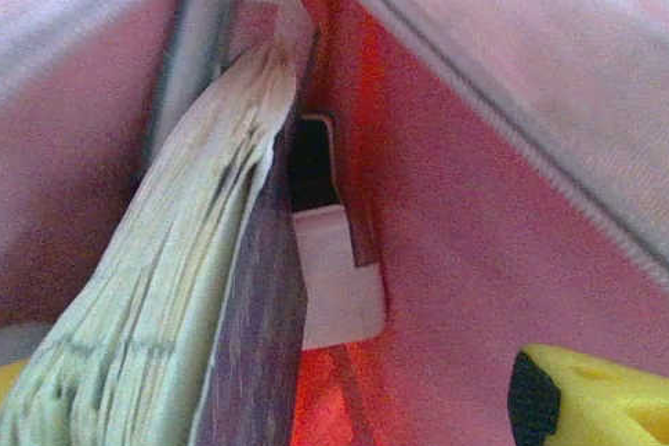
> Check: the thick dark-covered book at pixel (165, 318) lies to the left of the end effector?
Yes
> Teleop question: on the wrist feed, do I drive up or down to aim at the thick dark-covered book at pixel (165, 318)?
up
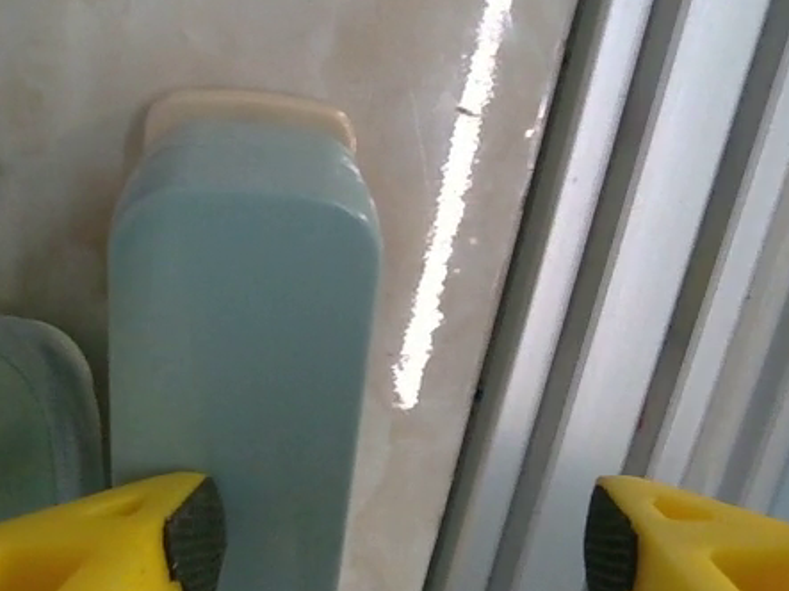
> Check: the metal rail at pixel (674, 267) lies to the left of the end effector?
No
> Teleop question: on the wrist feed, do I drive up or down to aim at the pale blue-grey case at pixel (248, 356)?
up
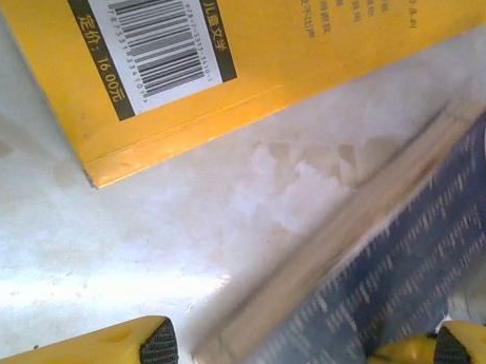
> Check: the barcode lies to the left of the end effector?
Yes
> Teleop question: on the wrist feed, do I drive up or down to aim at the barcode?
up
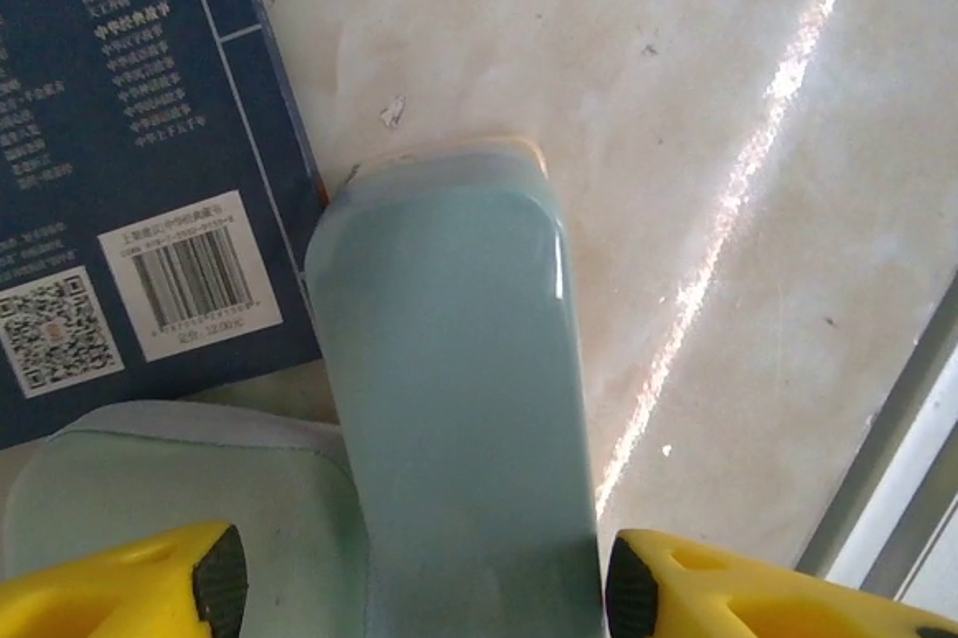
> Teleop question: on the wrist feed, do I drive up or down to aim at the narrow pale teal case at pixel (446, 416)?
up
